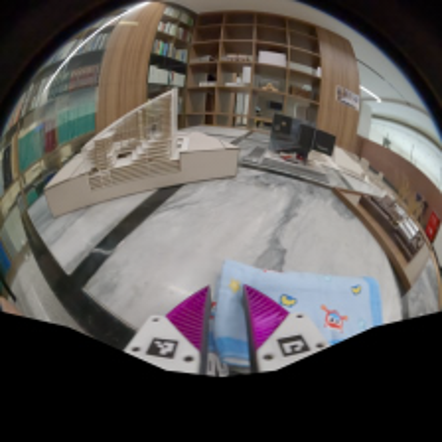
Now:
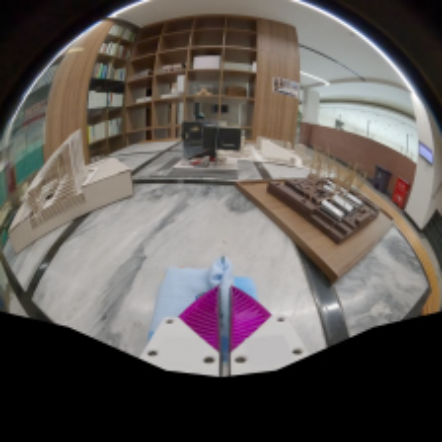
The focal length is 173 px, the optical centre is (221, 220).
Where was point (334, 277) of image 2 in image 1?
[408, 288]
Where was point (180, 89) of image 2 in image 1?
[246, 80]
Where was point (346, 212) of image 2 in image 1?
[412, 236]
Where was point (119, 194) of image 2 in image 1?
[221, 171]
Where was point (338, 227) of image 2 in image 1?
[409, 248]
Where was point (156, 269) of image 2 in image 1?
[302, 265]
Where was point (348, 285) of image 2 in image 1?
[412, 295]
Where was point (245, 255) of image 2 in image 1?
[364, 260]
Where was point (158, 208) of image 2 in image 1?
[273, 197]
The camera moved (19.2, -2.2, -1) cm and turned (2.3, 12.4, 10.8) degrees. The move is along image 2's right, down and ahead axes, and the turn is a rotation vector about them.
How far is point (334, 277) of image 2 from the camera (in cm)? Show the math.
Match in image 1: (408, 288)
Lens distortion: too large to triangulate
Depth by eye ≈ 24.3 cm
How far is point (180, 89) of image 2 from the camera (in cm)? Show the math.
Match in image 1: (246, 80)
Lens distortion: too large to triangulate
Depth by eye ≈ 209.4 cm
